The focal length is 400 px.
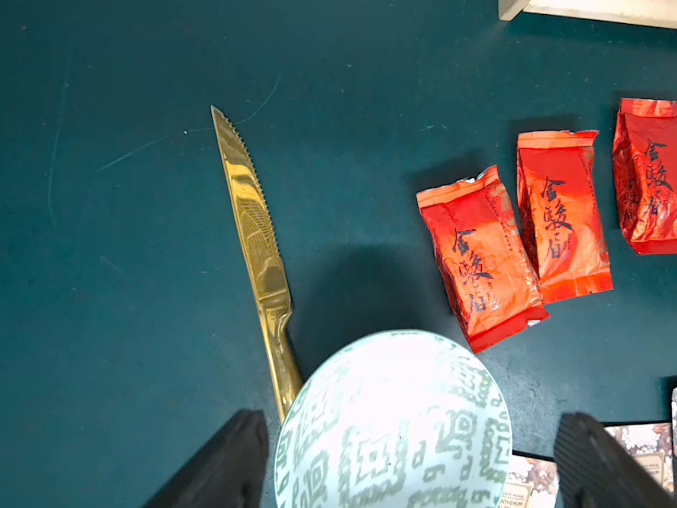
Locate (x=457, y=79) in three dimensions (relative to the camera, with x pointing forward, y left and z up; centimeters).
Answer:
(23.9, -7.7, 10.6)

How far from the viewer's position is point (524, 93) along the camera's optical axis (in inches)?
9.48

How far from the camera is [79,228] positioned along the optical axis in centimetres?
24.4

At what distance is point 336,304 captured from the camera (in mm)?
251

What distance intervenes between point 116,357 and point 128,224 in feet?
0.226

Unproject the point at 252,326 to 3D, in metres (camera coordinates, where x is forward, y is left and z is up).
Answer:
(0.251, 0.047, -0.038)

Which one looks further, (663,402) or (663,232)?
(663,402)

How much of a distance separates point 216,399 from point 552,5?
298 mm

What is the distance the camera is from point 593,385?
0.262 meters

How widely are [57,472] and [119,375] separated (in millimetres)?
55

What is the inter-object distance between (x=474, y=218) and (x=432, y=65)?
9.6cm

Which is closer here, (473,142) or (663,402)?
(473,142)

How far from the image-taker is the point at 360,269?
250mm

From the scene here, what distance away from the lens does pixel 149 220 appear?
0.801ft

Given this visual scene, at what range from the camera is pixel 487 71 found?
23.9 cm

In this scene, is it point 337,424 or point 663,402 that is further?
point 663,402

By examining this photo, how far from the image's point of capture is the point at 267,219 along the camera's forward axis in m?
0.243
